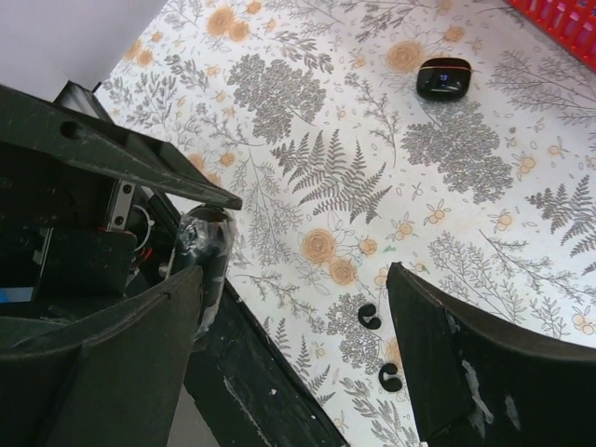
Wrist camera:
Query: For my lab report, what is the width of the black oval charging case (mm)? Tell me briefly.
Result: Best guess: 52 millimeters.
